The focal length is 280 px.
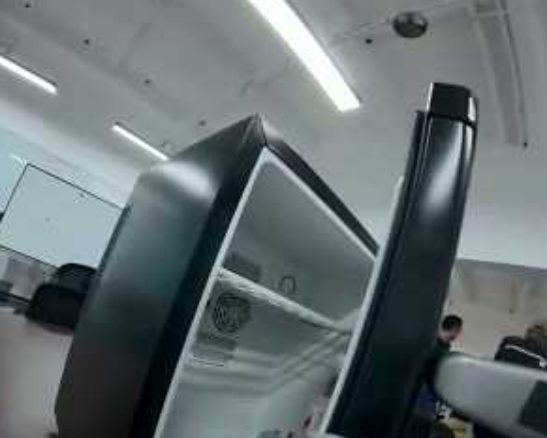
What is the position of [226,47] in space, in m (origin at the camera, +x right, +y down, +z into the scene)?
(-0.539, -2.015, 3.235)

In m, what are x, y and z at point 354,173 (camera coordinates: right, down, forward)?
(1.027, -0.603, 3.659)

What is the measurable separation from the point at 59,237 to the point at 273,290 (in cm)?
339.8

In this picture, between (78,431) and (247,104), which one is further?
(247,104)

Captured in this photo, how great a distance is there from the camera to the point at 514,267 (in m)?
1.953

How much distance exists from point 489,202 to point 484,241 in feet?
1.366

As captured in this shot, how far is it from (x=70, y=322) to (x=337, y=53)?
315.2 centimetres

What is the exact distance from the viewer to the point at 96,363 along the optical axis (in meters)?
0.277

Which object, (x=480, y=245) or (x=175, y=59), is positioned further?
(x=175, y=59)

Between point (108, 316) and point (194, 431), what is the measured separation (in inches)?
11.62

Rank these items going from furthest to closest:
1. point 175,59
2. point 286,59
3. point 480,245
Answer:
point 175,59 → point 286,59 → point 480,245

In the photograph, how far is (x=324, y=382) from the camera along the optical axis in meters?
0.480

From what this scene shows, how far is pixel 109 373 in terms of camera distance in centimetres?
24.0

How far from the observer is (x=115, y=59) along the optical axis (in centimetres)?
378.6

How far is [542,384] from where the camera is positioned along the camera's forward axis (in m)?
0.067

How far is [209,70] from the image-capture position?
144.15 inches

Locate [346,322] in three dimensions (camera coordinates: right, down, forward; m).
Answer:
(0.145, 0.198, 0.516)

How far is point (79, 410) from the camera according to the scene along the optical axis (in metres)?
0.267

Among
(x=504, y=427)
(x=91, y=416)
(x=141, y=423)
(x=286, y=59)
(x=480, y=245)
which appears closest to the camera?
(x=504, y=427)

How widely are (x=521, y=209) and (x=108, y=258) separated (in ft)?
9.706

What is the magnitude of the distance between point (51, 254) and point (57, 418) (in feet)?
10.896

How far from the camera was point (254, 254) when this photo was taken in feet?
1.705
